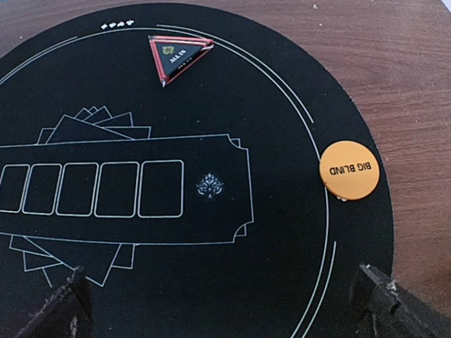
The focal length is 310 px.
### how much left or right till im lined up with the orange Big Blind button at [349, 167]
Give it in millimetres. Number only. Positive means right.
97

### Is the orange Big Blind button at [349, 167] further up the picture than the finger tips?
yes

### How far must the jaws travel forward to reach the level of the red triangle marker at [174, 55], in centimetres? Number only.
23.2

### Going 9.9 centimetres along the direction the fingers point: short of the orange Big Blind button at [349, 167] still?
yes

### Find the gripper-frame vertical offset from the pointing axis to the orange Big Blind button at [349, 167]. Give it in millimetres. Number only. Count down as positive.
29

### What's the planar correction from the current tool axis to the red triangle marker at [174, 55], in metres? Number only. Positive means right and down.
-0.045, -0.033

